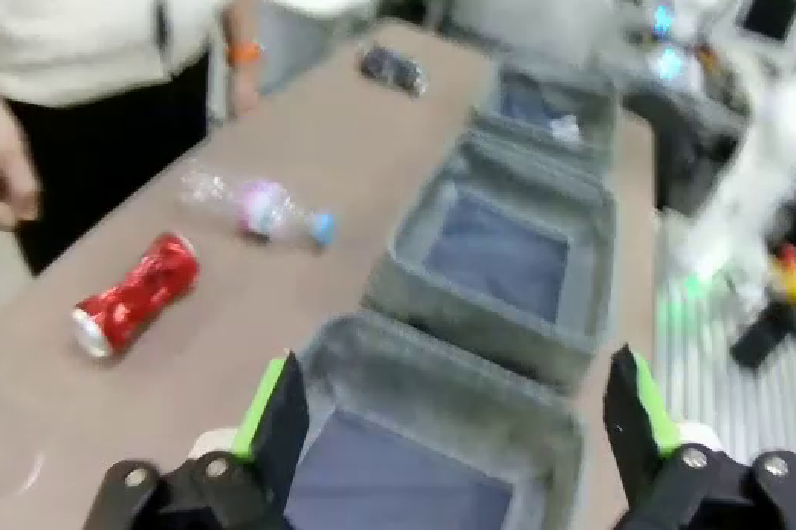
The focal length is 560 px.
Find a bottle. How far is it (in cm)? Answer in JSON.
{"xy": [260, 206], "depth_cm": 53.8}
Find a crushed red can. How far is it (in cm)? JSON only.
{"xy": [115, 316], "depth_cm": 39.4}
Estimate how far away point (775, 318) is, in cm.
79.1
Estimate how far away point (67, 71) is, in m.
0.525
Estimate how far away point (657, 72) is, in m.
1.861
